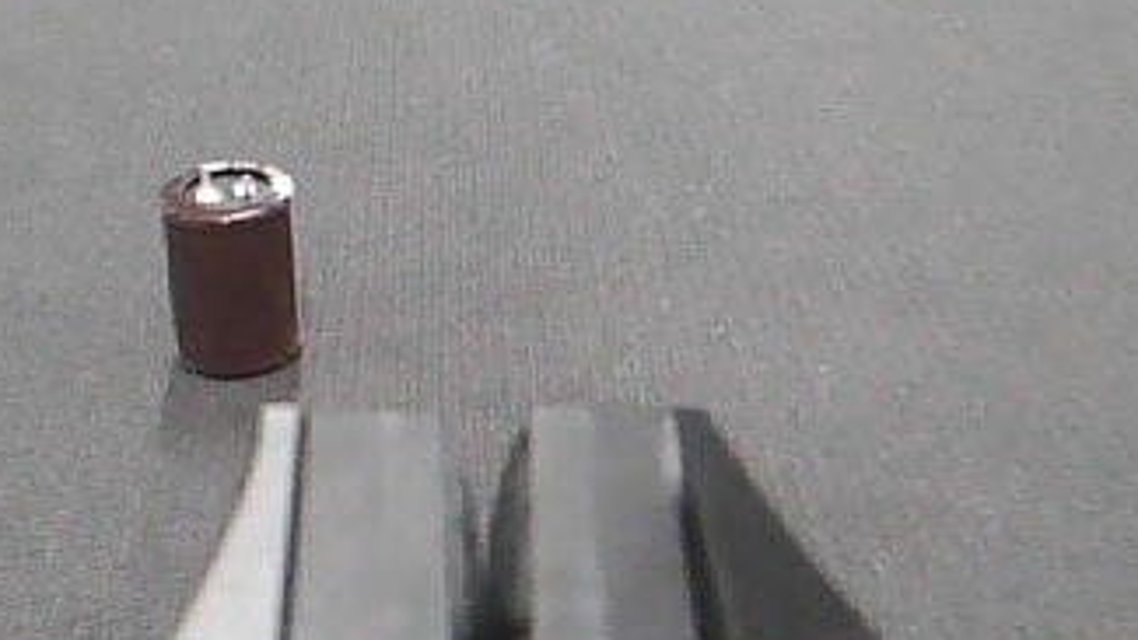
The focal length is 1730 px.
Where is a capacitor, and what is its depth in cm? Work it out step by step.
Position in the image: (232, 267)
Endpoints: (224, 161), (237, 378)
Size in pixels = sqrt((237 - 224)**2 + (378 - 161)**2) = 217 px
Actual size ~ 5.0 cm
Depth = focal length * actual size / size in pixels = 1730 * 5.0 / 217 = 39.9 cm
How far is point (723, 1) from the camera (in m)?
0.601
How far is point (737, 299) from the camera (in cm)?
42.8
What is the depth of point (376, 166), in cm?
49.1
